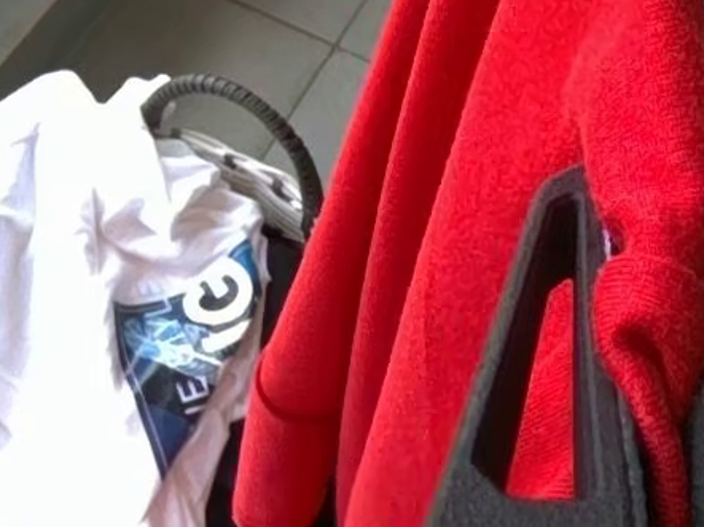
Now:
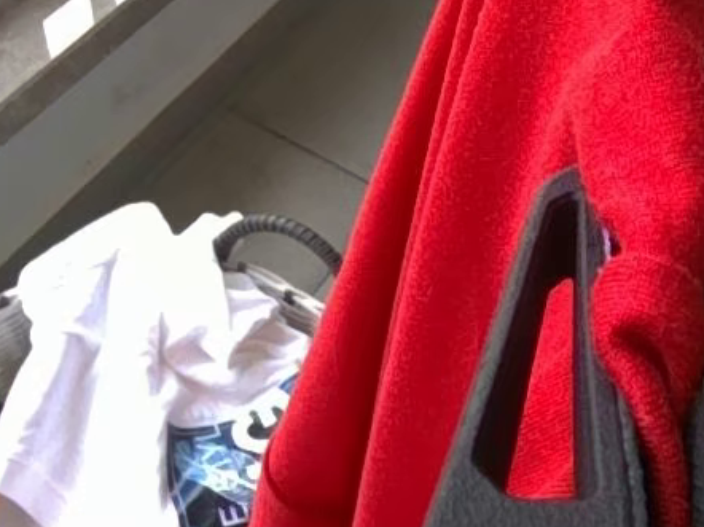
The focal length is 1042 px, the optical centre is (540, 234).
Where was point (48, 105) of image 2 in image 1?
out of view
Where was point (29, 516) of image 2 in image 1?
out of view
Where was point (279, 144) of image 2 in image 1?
out of view
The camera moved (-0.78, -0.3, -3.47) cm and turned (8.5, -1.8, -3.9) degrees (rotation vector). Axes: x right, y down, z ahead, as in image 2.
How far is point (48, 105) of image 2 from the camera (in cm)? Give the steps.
Match in image 1: out of view, so can't triangulate
Depth ≈ 94.1 cm
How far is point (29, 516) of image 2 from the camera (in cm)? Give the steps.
Match in image 1: out of view, so can't triangulate
Depth ≈ 65.0 cm
